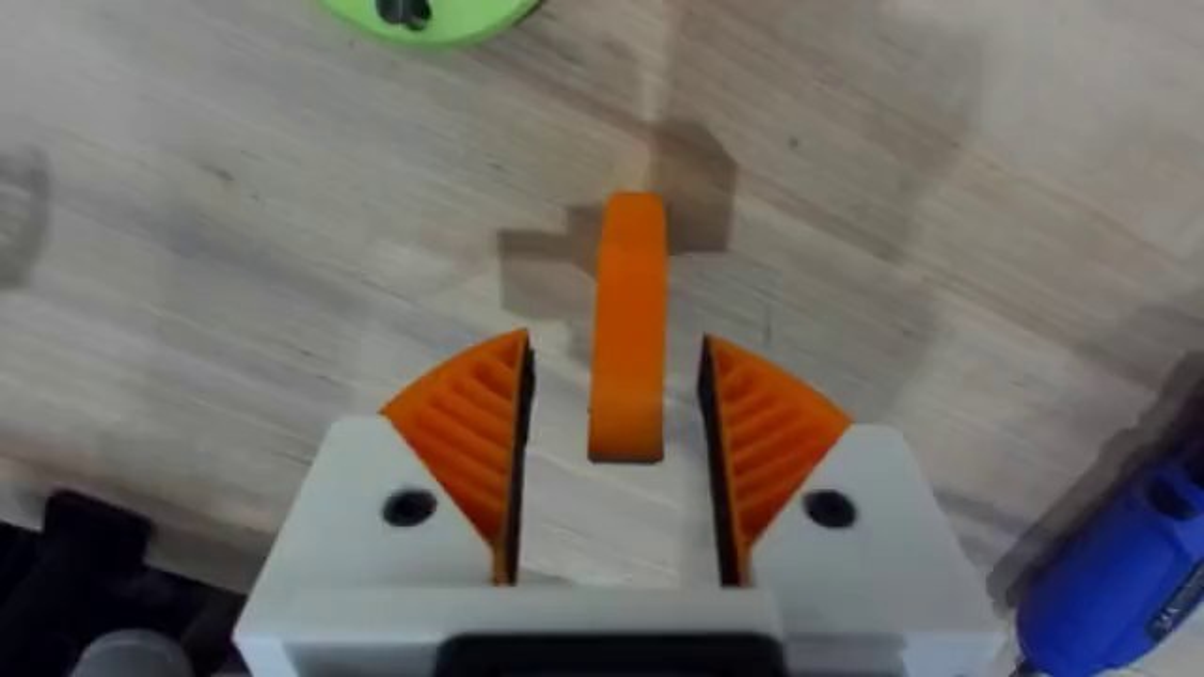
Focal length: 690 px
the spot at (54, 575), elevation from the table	1 inch
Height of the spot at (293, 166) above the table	0 inches
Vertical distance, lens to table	9 inches
